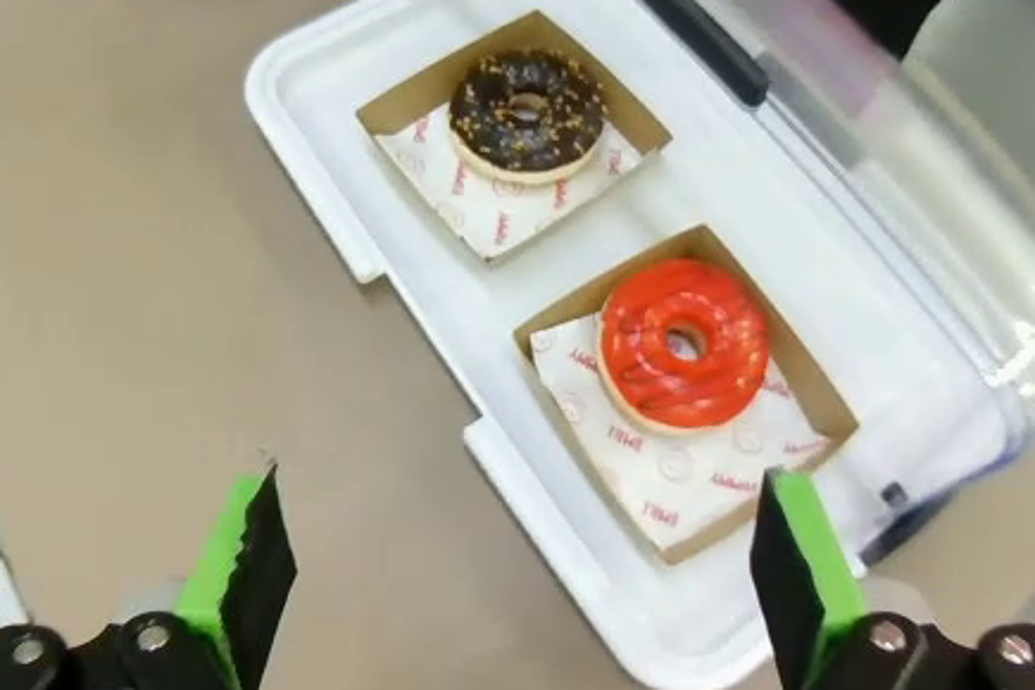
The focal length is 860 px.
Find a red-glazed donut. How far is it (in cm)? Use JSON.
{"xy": [688, 300], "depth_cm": 43.9}
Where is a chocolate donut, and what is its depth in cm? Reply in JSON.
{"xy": [527, 110], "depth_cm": 51.0}
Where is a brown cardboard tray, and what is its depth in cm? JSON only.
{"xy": [822, 403], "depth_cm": 43.5}
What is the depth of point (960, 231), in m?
0.30
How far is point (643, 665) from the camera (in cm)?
37.6
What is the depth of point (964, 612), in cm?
40.4
